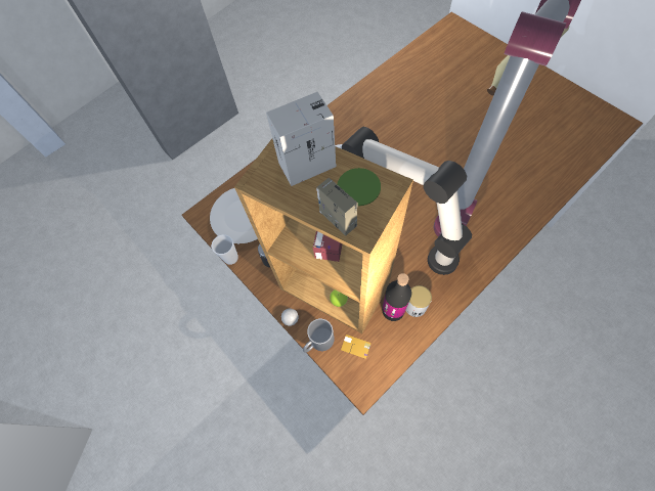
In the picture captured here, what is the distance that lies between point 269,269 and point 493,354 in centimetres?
137.7

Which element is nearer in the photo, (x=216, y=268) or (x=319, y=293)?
(x=319, y=293)

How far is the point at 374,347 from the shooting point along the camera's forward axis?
54.07 inches

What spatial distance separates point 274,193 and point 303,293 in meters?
0.63

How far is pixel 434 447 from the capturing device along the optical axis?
204.3 cm

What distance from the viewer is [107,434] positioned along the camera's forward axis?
2.14 meters

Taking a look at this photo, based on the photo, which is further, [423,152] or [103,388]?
[103,388]

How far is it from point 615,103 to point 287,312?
5.180ft

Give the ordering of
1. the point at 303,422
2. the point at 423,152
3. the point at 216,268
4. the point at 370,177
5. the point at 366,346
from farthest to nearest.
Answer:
the point at 216,268 > the point at 303,422 > the point at 423,152 > the point at 366,346 > the point at 370,177

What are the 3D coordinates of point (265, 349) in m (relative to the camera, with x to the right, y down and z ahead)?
(-0.335, 0.563, 2.287)

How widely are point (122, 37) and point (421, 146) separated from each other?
5.167 feet

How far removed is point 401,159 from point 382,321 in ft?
1.78

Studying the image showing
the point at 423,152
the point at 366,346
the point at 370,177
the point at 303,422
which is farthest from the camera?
the point at 303,422

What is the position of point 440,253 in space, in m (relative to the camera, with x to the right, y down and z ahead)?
(0.372, 0.025, 1.391)

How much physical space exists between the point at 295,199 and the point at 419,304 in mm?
631

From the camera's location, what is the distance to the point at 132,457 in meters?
2.09

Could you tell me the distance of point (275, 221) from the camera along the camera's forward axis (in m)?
1.13

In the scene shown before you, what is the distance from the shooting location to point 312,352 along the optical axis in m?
1.38

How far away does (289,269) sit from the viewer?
141.3 centimetres

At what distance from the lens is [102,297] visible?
246.5cm

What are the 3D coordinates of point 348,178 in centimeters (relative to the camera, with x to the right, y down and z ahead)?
(4.4, -14.0, 88.1)

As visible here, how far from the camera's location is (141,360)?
2.29 m

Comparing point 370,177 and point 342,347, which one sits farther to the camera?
point 342,347
